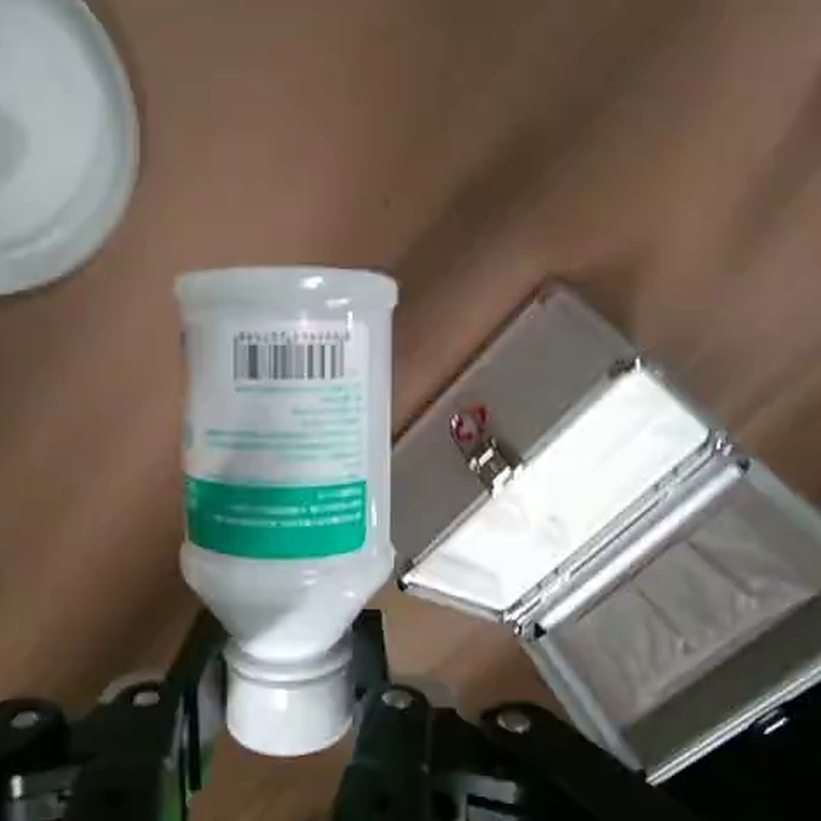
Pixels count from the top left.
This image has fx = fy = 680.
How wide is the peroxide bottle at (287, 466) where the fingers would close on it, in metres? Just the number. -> 0.041
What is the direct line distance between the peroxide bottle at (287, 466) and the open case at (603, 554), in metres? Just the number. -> 0.530
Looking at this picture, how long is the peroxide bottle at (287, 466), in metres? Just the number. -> 0.099
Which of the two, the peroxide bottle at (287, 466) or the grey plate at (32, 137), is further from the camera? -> grey plate
